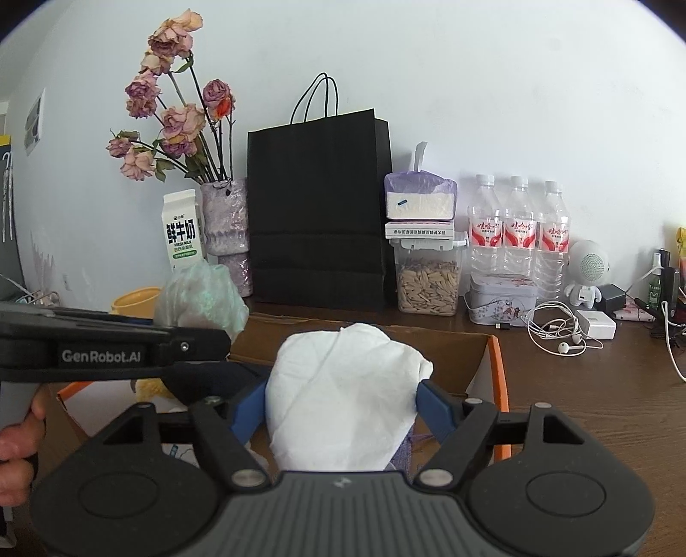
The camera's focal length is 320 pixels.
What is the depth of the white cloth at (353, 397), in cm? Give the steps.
Real span ≈ 6.3 cm
Edge pixels: (265, 397), (415, 397)
Span in the image = 415 - 265 = 150 px
Distance = focal length · real span / span in the image = 320 · 6.3 / 150 = 13.4 cm
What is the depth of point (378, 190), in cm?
45.5
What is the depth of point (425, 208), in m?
0.430
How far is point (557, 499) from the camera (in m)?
0.041
